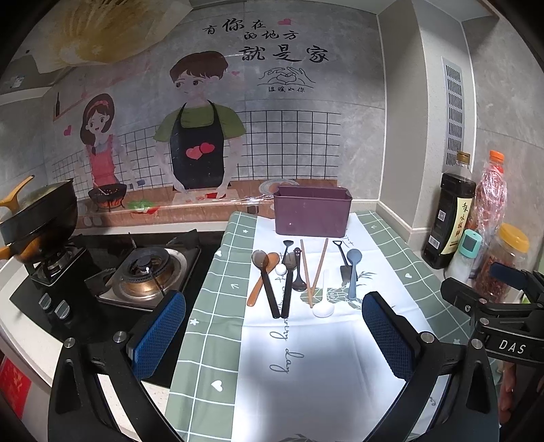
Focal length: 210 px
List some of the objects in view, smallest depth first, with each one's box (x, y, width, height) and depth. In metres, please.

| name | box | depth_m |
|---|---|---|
| white plastic spoon | [311, 269, 24, 49] | 0.313 |
| black spoon | [292, 248, 15, 44] | 0.370 |
| small black shovel | [333, 241, 19, 46] | 0.396 |
| black spoon | [252, 250, 28, 69] | 0.428 |
| blue spoon | [346, 249, 16, 51] | 0.428 |
| black spoon | [281, 249, 17, 70] | 0.434 |
| wooden spoon | [247, 252, 33, 55] | 0.435 |
| purple plastic box | [274, 186, 78, 52] | 0.492 |

